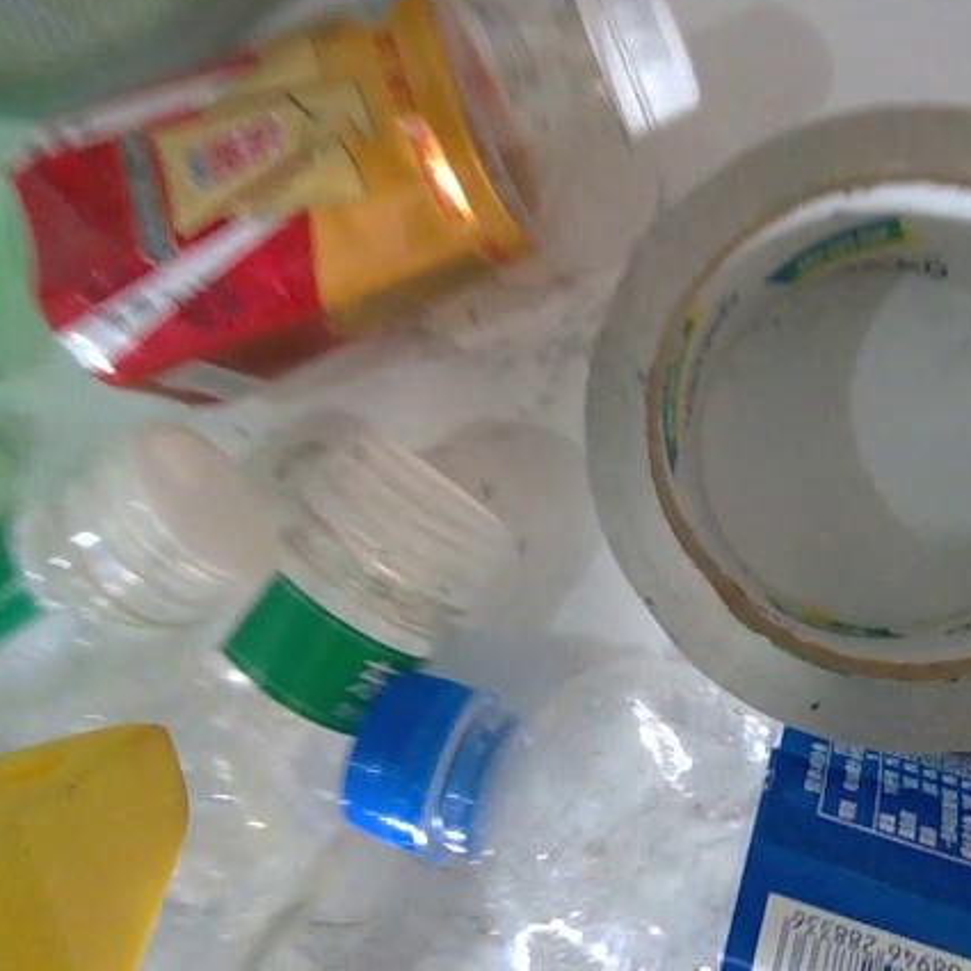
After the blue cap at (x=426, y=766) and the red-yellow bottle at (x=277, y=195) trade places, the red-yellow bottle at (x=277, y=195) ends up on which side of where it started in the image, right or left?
right
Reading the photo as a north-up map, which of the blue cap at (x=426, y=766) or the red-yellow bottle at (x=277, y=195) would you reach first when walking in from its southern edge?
the blue cap
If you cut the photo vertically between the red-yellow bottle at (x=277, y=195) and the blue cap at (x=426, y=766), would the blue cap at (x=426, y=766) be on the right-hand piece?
yes
